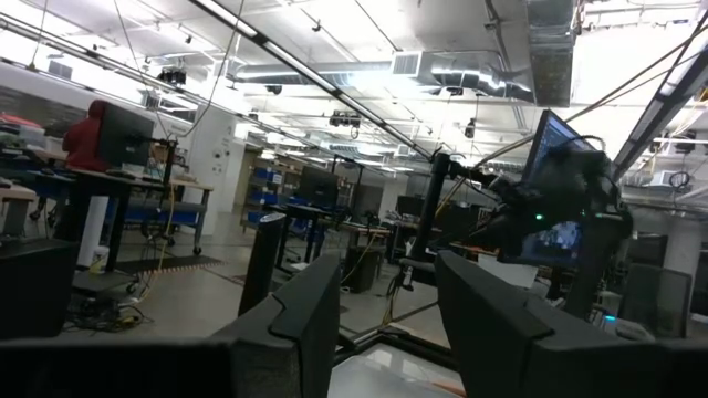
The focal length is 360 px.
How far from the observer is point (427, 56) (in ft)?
13.001

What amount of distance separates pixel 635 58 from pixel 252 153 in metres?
5.132

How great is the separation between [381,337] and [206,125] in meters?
5.553

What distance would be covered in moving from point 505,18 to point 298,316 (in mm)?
3868

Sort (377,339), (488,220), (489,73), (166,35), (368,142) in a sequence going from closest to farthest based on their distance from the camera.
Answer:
1. (488,220)
2. (377,339)
3. (489,73)
4. (166,35)
5. (368,142)

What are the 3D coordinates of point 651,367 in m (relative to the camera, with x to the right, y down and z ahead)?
(0.031, 0.018, 0.038)

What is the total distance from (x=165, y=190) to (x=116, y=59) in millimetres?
3372

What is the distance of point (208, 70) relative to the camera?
17.757 feet

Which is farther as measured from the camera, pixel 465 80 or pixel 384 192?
pixel 384 192

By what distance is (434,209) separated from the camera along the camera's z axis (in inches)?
50.05

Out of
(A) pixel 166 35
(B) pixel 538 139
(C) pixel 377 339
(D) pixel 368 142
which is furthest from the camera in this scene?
(D) pixel 368 142

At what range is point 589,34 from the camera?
10.260 feet

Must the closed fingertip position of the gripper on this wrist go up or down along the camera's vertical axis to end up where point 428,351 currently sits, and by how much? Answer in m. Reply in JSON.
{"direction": "down", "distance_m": 0.308}

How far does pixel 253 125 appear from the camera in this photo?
6.053 m

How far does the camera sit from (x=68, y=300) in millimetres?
2282

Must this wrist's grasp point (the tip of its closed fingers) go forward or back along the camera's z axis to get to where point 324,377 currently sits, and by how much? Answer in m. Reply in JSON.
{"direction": "back", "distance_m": 0.030}

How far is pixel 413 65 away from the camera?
3.997 m

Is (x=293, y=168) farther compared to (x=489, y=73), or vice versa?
(x=293, y=168)

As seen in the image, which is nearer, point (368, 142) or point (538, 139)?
point (538, 139)

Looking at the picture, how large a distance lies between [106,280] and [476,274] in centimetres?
358.1

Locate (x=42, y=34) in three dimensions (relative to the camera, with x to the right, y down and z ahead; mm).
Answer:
(-3876, -2065, 4383)

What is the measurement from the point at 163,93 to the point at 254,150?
62.70 inches

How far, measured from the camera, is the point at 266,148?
603.3cm

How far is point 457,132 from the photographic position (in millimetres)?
5603

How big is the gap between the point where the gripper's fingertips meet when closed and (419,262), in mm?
1144

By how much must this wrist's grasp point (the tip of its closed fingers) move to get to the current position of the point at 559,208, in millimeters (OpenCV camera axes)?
(306, -10, 448)

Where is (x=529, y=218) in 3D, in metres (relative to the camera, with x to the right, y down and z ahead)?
(0.277, 0.026, 0.574)
